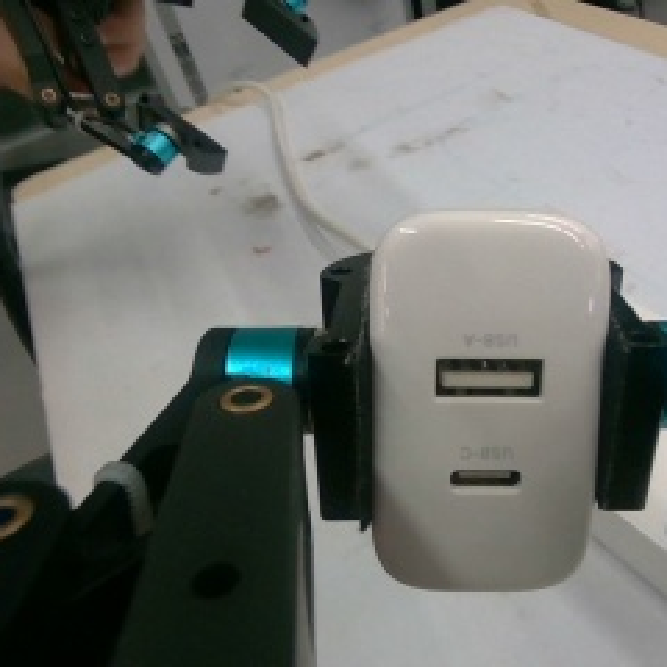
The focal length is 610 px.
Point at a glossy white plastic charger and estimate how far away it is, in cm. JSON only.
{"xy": [487, 404], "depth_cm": 9.1}
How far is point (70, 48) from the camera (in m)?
0.244
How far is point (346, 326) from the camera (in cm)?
9.0
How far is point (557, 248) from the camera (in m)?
0.087
